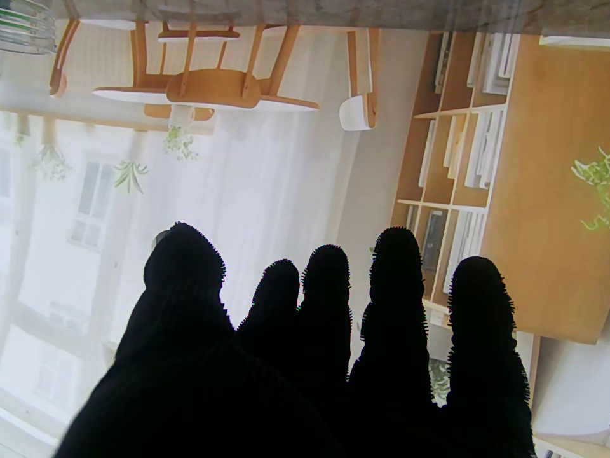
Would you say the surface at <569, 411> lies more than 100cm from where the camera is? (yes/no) No.
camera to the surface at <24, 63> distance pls 64.8cm.
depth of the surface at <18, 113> 66.2cm.
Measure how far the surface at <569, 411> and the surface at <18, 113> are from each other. 100.9cm.
